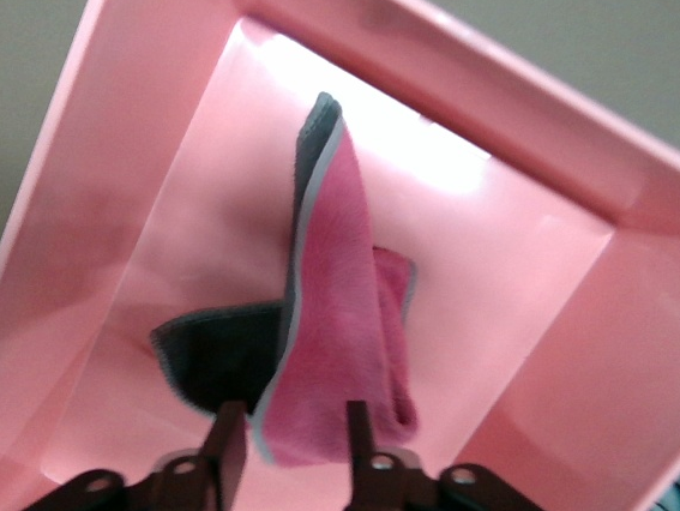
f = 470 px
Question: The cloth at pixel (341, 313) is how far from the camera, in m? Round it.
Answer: 0.20 m

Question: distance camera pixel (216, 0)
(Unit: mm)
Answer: 193 mm

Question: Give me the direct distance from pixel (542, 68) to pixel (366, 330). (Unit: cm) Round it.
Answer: 16 cm

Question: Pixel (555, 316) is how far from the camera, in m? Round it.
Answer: 0.26 m

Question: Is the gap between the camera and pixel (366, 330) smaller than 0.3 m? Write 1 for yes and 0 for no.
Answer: 1

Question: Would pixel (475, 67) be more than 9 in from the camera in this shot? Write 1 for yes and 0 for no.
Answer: 0

